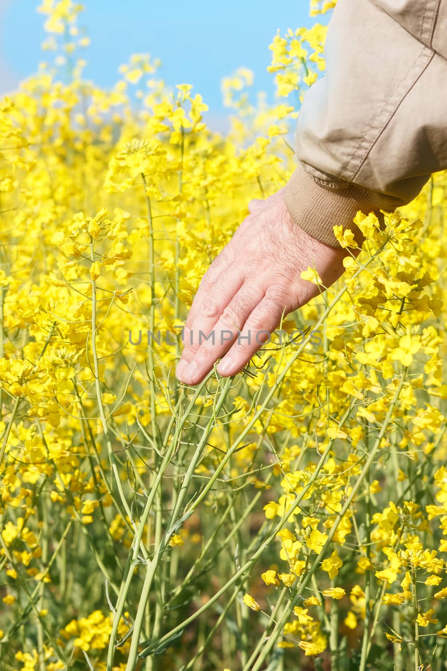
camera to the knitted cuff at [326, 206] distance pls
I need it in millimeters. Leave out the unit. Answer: 799
